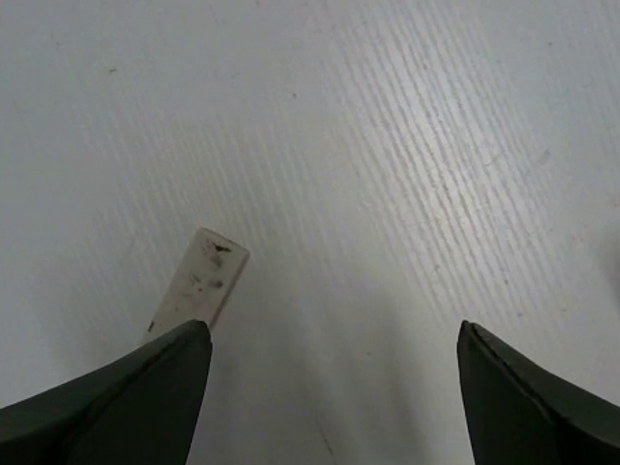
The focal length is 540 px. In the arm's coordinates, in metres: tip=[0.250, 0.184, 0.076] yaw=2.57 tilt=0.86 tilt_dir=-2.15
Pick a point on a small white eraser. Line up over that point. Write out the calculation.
Small white eraser: at (210, 268)
Going straight down, the gripper lands at: (338, 313)
Error right in the image ≈ -0.049 m
Error up in the image ≈ 0.017 m
Image right, in the arm's axes = (cos(yaw), sin(yaw)) = (cos(2.57), sin(2.57)) = (-0.841, 0.541)
Image up, in the arm's axes = (-sin(yaw), cos(yaw)) = (-0.541, -0.841)
Move = error right * image right + error up * image up = -0.049 * (-0.841, 0.541) + 0.017 * (-0.541, -0.841) = (0.032, -0.041) m
Goal = tip + move = (0.250, 0.184) + (0.032, -0.041) = (0.282, 0.143) m
Length of the move = sqrt(0.032^2 + (-0.041)^2) = 0.052 m
Lined up already (within 0.02 m)? 0.052 >= 0.02, so no
